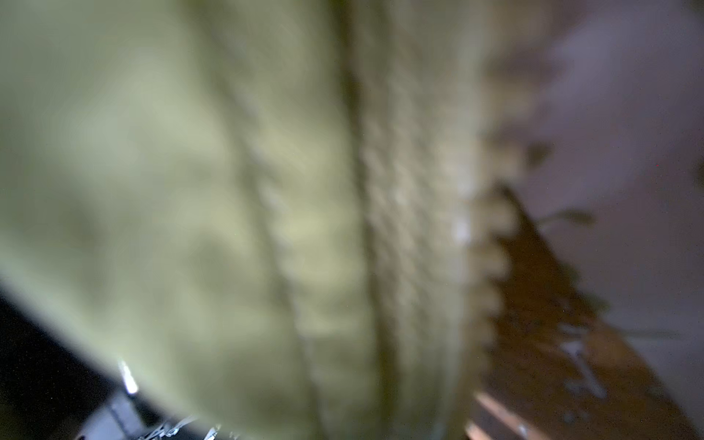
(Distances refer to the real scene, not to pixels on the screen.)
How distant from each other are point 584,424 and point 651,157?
5.6 centimetres

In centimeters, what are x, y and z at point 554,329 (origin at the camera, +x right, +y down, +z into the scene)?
(4.0, 2.1, 5.0)

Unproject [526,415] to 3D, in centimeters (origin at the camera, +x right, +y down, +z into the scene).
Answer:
(4.4, 4.9, 6.5)

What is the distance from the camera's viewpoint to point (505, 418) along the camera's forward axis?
0.071m

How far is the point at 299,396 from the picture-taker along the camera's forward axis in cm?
6.3

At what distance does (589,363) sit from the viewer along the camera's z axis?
0.157 feet

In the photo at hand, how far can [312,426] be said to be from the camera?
0.213ft

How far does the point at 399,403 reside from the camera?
2.52 inches

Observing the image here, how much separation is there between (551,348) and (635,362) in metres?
0.012

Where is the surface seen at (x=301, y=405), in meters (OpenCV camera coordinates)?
(-0.015, 0.045, 0.064)

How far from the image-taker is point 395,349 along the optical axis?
61 mm

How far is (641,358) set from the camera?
4.1 cm

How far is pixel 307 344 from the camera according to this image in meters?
0.060

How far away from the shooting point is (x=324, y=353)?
0.199 feet

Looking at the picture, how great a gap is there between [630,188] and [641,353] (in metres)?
0.027
